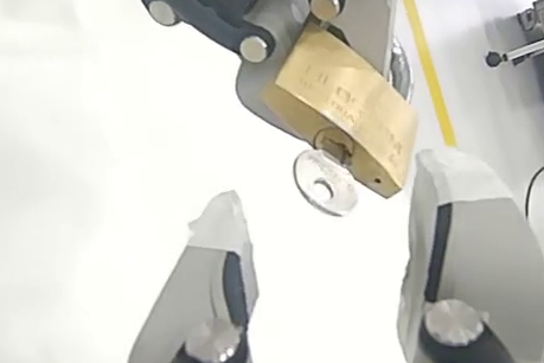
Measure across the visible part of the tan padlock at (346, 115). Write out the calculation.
Physical size ≈ 2.6 cm
Endpoints: (322, 150), (379, 72)
Size in the image = √((379 - 322)² + (150 - 72)²) = 97 px
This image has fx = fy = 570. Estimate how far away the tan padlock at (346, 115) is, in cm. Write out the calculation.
Depth = focal length × physical size / size in the image = 570 × 2.6 / 97 = 15.3 cm
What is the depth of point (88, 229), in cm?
29.4
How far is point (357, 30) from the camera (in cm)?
15.0
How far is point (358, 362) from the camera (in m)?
0.44
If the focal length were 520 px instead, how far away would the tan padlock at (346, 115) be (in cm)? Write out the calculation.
Depth = focal length × physical size / size in the image = 520 × 2.6 / 97 = 13.9 cm
